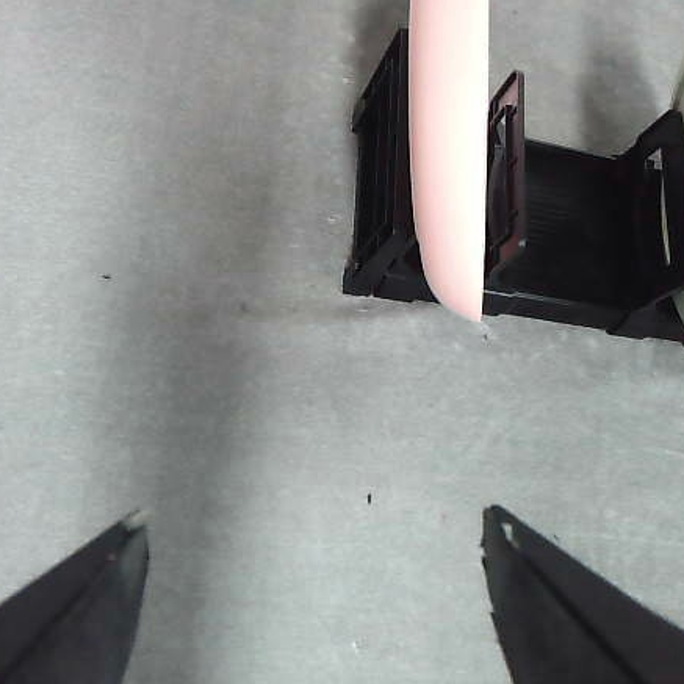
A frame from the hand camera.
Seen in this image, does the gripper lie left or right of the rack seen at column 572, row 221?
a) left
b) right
a) left
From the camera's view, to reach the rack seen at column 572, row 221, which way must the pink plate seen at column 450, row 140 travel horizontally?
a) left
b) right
b) right
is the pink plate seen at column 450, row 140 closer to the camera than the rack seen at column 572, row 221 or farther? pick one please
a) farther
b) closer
b) closer
